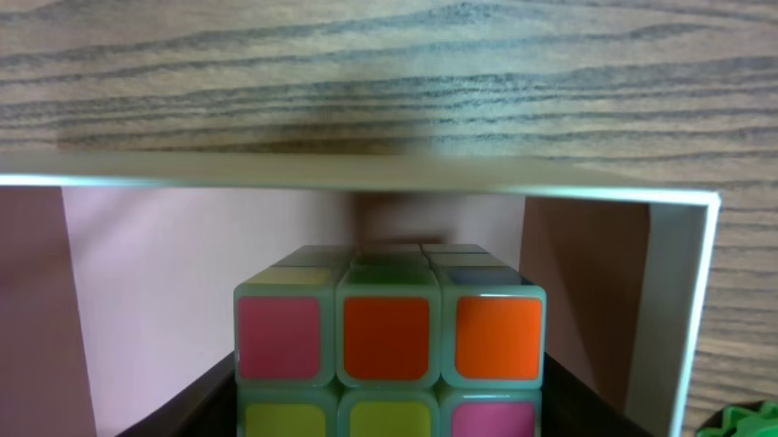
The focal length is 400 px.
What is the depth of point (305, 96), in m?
0.150
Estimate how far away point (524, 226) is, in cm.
15.5
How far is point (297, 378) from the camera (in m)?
0.069
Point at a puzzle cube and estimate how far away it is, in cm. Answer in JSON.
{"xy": [285, 299], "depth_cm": 6.8}
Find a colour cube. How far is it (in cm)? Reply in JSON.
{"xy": [379, 413], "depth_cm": 6.9}
